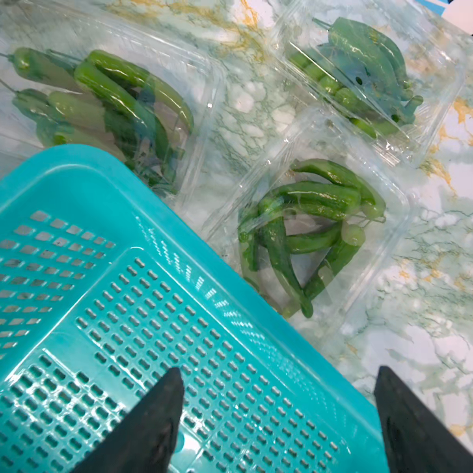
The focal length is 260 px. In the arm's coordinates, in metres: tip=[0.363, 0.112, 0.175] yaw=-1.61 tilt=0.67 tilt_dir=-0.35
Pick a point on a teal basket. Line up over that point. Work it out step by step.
Teal basket: pixel (61, 281)
Going straight down, the gripper lands at: (236, 322)
Gap right in the image ≈ -0.131 m
Gap up in the image ≈ 0.032 m
Image right, in the arm's axes = (cos(yaw), sin(yaw)) = (cos(-1.61), sin(-1.61)) = (-0.039, -0.999)
Image up, in the arm's axes = (-sin(yaw), cos(yaw)) = (0.999, -0.039)
Move = gap right · image right + gap up · image up = -0.131 · (-0.039, -0.999) + 0.032 · (0.999, -0.039) = (0.037, 0.130) m
Goal = tip + move = (0.363, 0.112) + (0.037, 0.130) = (0.400, 0.242) m
Length of the move = √(0.037² + 0.130²) = 0.135 m
Lined up before moving (within 0.02 m)? 0.135 ≥ 0.02, so no
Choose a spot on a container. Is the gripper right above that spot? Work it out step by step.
Container: pixel (321, 135)
Going straight down, the gripper lands at: (236, 322)
Gap right in the image ≈ 0.092 m
Gap up in the image ≈ 0.183 m
Image right, in the arm's axes = (cos(yaw), sin(yaw)) = (cos(-1.61), sin(-1.61)) = (-0.039, -0.999)
Image up, in the arm's axes = (-sin(yaw), cos(yaw)) = (0.999, -0.039)
Move = gap right · image right + gap up · image up = 0.092 · (-0.039, -0.999) + 0.183 · (0.999, -0.039) = (0.179, -0.099) m
Goal = tip + move = (0.363, 0.112) + (0.179, -0.099) = (0.542, 0.013) m
Length of the move = √(0.179² + (-0.099)²) = 0.205 m
Lined up (within 0.02 m)? 0.205 ≥ 0.02, so no
